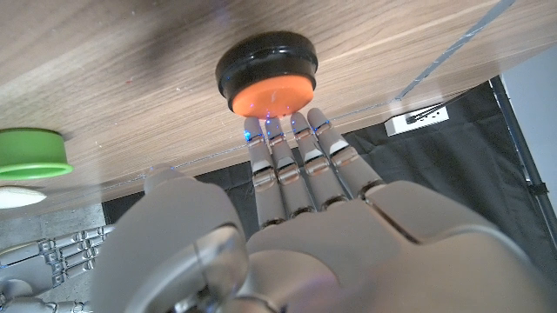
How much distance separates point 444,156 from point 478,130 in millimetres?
115

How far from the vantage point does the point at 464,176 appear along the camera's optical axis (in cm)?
59.9

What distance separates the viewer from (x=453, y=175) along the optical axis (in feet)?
1.986

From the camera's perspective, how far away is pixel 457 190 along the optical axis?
60.3cm

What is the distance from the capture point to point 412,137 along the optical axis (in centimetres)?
62.9

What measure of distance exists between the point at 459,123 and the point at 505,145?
0.437 feet

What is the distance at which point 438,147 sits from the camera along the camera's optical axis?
0.614m

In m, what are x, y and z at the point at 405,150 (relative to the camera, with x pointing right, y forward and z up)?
(0.427, 0.633, 0.033)

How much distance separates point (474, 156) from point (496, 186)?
0.098m

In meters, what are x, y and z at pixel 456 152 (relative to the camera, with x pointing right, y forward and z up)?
(0.568, 0.604, 0.026)

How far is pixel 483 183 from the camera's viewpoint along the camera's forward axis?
1.932 ft

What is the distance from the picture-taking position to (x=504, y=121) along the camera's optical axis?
0.580 metres

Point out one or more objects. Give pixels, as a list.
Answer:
- button [267,71]
- green cup [31,152]

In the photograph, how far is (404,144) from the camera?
0.633 metres

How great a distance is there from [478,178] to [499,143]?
11.2 centimetres
